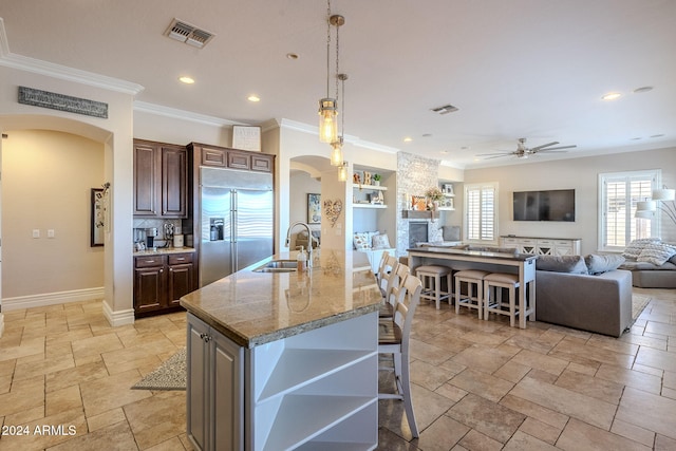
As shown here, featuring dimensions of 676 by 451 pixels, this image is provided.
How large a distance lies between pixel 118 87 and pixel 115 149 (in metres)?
0.74

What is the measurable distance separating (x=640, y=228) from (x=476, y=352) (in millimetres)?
6715

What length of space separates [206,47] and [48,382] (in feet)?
10.4

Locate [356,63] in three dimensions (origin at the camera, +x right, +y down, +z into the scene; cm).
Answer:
(19, -168, 337)

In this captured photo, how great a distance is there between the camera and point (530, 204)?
8.66 m

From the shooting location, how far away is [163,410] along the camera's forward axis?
225 cm

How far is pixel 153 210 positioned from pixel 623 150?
31.6 feet

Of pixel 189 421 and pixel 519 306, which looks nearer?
pixel 189 421

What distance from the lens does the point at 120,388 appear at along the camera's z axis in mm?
2533

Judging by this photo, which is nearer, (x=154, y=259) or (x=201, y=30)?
(x=201, y=30)

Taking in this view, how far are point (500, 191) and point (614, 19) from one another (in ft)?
23.6

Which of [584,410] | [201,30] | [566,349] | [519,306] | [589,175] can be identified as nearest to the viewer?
[584,410]

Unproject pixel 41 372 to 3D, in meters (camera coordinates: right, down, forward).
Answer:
(-2.54, 1.26, 2.77)

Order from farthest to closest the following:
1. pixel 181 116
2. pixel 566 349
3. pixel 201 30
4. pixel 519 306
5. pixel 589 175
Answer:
pixel 589 175 → pixel 181 116 → pixel 519 306 → pixel 566 349 → pixel 201 30

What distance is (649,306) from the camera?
480 centimetres

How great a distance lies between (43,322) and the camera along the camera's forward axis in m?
4.01

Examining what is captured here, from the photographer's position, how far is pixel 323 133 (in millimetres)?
2465

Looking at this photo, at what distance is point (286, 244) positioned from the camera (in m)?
5.21

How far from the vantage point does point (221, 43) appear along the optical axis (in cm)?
301

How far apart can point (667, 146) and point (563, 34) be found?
6.48 m

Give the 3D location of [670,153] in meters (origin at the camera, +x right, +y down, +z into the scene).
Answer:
(7.04, -1.52, 6.86)

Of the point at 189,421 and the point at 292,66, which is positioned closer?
the point at 189,421

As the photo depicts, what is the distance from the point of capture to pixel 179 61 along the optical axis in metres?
3.35
